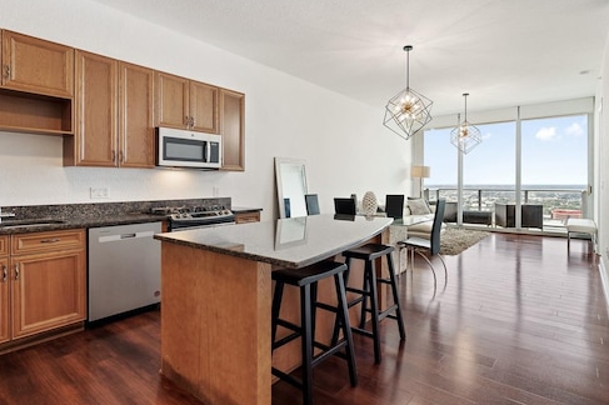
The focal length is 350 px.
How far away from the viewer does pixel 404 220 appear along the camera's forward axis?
12.4ft

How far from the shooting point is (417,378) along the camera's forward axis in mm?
2115

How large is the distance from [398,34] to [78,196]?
3652 millimetres

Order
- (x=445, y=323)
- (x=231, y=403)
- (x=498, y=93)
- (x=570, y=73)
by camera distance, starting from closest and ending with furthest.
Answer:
1. (x=231, y=403)
2. (x=445, y=323)
3. (x=570, y=73)
4. (x=498, y=93)

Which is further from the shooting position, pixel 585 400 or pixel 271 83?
pixel 271 83

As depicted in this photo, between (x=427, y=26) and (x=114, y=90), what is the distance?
10.5 feet

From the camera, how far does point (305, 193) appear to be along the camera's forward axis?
18.6ft

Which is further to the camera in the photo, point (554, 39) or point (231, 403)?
point (554, 39)

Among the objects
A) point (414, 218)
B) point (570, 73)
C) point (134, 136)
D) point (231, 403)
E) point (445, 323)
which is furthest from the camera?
point (570, 73)

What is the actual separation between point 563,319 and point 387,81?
4.19 meters

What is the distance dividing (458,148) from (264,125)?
16.3 feet

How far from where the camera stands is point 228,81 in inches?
177

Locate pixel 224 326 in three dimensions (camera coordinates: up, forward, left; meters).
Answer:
(-0.63, 1.83, 0.40)

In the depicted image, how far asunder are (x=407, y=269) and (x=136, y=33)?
405 centimetres

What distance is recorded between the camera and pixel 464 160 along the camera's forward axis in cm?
819

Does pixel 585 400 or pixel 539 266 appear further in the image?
pixel 539 266

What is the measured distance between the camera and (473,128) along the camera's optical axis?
7838 mm

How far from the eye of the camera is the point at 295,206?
5.46 meters

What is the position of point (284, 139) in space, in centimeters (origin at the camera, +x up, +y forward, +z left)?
(99, 534, 29)

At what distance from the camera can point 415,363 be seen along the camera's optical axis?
7.49 ft

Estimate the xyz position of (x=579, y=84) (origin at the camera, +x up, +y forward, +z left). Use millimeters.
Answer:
(2054, 5530, -4781)

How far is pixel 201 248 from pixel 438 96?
20.1 feet

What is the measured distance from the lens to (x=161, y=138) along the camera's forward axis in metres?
3.62
